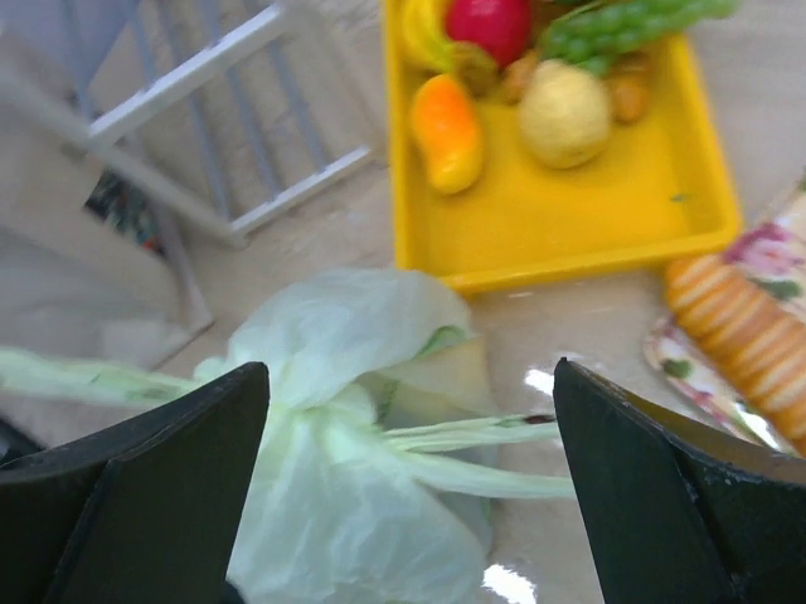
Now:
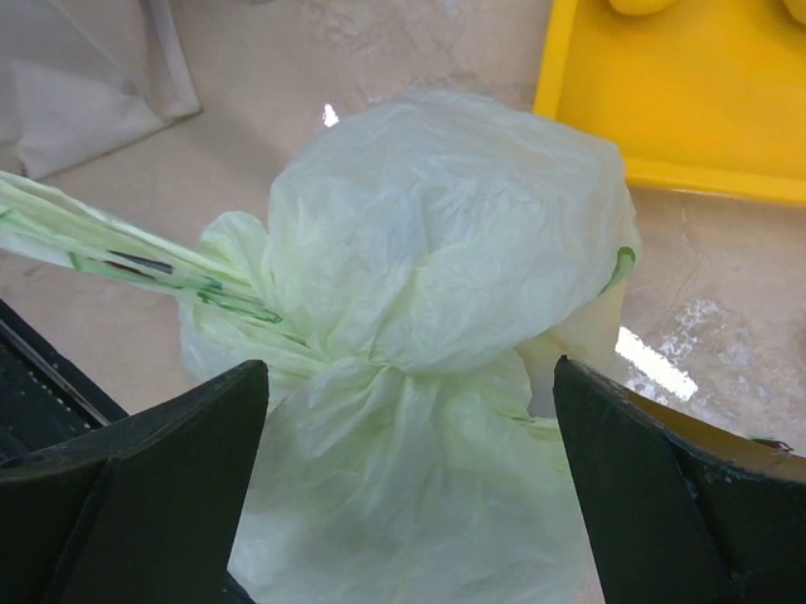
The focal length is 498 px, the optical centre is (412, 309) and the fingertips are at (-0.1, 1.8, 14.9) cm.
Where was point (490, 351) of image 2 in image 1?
[334, 389]
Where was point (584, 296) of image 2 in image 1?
[395, 356]
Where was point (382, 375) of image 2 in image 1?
[279, 414]
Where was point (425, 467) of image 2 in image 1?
[314, 469]
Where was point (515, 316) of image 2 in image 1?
[342, 368]
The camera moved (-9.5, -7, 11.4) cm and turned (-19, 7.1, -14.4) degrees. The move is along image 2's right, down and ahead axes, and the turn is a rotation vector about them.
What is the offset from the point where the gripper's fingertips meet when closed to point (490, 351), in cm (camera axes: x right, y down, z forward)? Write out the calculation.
Same point in image 1: (334, 389)
Lens distortion: small
Without the rotation = (334, 389) rotated by (19, -7.1, 14.4) degrees = (271, 193)
Parallax in x = 271 - 490 = -219 px
Pixels from centre = 271 - 412 = -141 px
Depth = (focal length * move right - pixels from centre * move ahead) / parallax = (498 * (-9.5) - (-141) * 11.4) / (-219) = (-4731 - (-1607.4)) / (-219) = -3123.6 / (-219) = 14.3 cm
Right of the camera = (x - centre x) * depth / focal length = (490 - 412) * 14.3 / 498 = 2.2 cm
Down from the camera = (y - centre y) * depth / focal length = (351 - 309) * 14.3 / 498 = 1.2 cm
From the fingertips = (right, down, depth) - fingertips = (2.2, 1.2, 14.3) - (-0.1, 1.8, 14.9) = (2.3, -0.6, -0.6) cm
Is that point where the fingertips would close? maybe
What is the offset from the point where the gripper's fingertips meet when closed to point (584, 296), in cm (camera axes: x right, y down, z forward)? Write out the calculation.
Same point in image 1: (395, 356)
Lens distortion: small
Without the rotation = (395, 356) rotated by (19, -7.1, 14.4) degrees = (341, 175)
Parallax in x = 341 - 584 = -243 px
Pixels from centre = 341 - 412 = -71 px
Depth = (focal length * move right - pixels from centre * move ahead) / parallax = (498 * (-9.5) - (-71) * 11.4) / (-243) = (-4731 - (-809.4)) / (-243) = -3921.6 / (-243) = 16.1 cm
Right of the camera = (x - centre x) * depth / focal length = (584 - 412) * 16.1 / 498 = 5.6 cm
Down from the camera = (y - centre y) * depth / focal length = (296 - 309) * 16.1 / 498 = -0.4 cm
From the fingertips = (right, down, depth) - fingertips = (5.6, -0.4, 16.1) - (-0.1, 1.8, 14.9) = (5.7, -2.2, 1.2) cm
Is that point where the fingertips would close? no
